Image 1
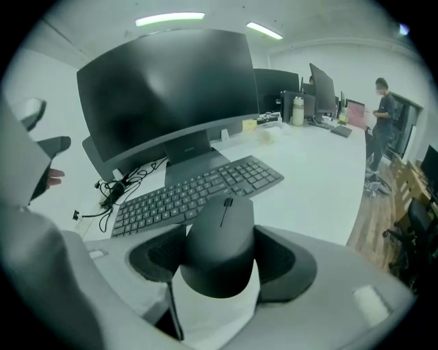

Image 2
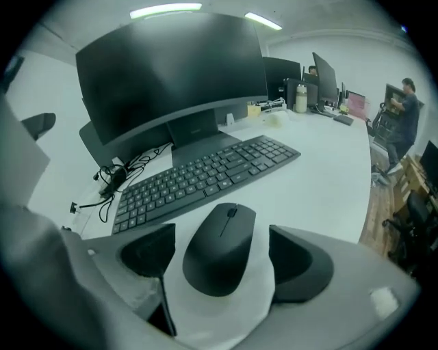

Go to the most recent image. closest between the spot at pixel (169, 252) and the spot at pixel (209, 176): spot at pixel (169, 252)
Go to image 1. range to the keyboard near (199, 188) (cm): 23.0
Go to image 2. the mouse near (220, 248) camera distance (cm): 8.8
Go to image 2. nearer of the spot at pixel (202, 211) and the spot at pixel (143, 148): spot at pixel (202, 211)
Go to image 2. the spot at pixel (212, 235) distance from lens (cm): 10.2
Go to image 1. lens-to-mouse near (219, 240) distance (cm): 8.5
